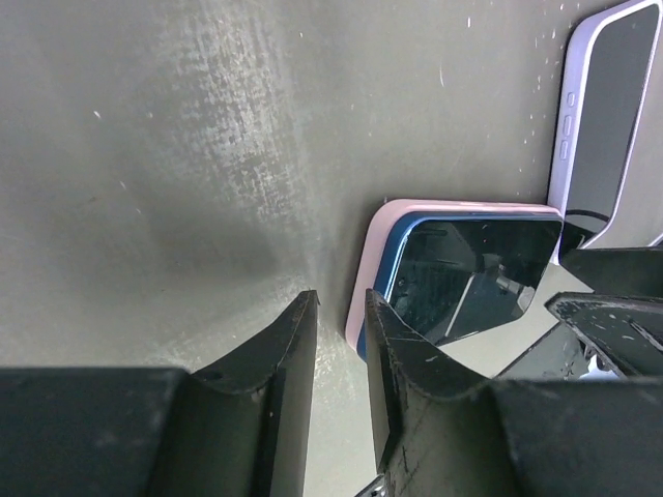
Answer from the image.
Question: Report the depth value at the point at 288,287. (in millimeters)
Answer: Roughly 159 mm from the viewpoint.

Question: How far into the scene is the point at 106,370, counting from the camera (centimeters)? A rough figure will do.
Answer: Close to 4 cm.

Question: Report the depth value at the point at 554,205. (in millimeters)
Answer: The point at 554,205 sits about 248 mm away.

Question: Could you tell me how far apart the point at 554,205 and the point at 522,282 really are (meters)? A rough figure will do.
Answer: Approximately 0.05 m.

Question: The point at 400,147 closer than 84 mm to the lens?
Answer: no

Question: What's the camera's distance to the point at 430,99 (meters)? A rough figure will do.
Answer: 0.16 m or so.

